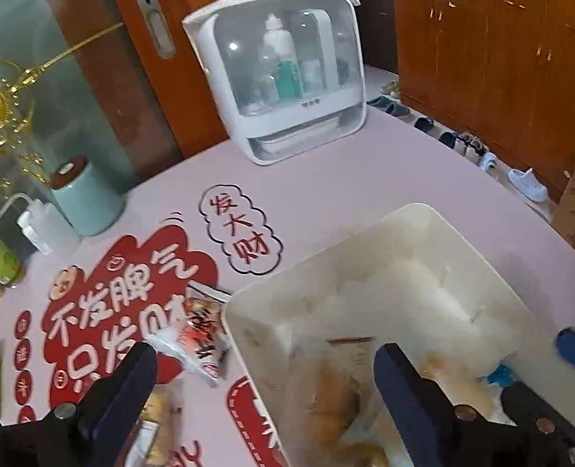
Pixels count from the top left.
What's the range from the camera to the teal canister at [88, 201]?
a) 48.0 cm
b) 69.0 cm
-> a
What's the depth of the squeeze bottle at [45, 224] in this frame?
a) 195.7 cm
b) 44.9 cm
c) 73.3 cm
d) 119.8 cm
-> b
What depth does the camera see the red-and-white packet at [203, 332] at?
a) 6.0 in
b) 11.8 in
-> b
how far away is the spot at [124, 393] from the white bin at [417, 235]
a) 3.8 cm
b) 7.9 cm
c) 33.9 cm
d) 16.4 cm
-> c
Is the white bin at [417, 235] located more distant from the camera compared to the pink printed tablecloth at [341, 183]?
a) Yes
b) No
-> b
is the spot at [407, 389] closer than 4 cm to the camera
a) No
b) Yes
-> a
